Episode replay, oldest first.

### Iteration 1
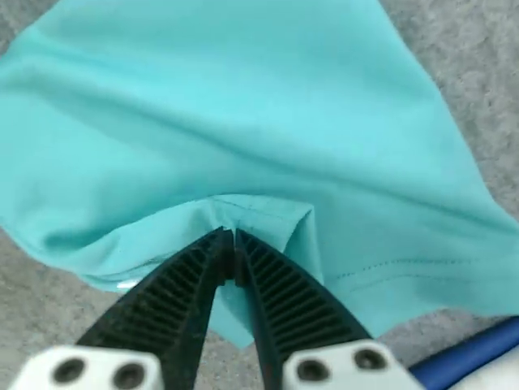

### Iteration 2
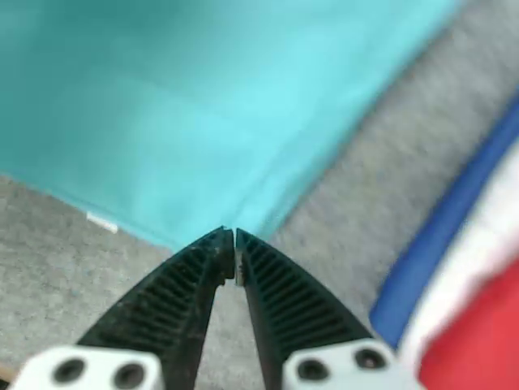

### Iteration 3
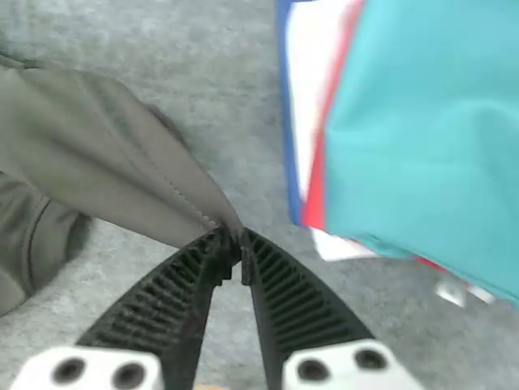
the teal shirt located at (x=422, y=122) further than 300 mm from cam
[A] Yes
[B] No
[B]
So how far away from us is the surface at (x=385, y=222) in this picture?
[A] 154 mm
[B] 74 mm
[A]
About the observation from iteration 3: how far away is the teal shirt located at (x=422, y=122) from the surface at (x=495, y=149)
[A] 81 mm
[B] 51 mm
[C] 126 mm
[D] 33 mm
[D]
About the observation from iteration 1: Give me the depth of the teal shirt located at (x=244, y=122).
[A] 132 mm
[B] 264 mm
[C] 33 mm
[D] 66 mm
[A]
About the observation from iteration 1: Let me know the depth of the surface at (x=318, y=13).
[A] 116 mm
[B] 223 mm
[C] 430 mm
[A]
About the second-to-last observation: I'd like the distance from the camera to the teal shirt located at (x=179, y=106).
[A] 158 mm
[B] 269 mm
[A]
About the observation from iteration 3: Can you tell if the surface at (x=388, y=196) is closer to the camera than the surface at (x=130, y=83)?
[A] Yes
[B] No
[A]
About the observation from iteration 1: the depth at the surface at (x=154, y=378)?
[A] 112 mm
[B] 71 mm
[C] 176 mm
[B]
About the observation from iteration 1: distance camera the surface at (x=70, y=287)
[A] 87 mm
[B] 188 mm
[B]
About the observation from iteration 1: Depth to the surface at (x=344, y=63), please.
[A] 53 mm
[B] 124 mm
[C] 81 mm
[B]
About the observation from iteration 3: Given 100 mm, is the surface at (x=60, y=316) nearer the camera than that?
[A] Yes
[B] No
[B]
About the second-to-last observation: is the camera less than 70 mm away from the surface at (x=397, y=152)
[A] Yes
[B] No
[B]
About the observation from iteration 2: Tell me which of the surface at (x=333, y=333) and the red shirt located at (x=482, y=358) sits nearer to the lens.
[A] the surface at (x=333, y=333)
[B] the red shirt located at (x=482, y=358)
[A]
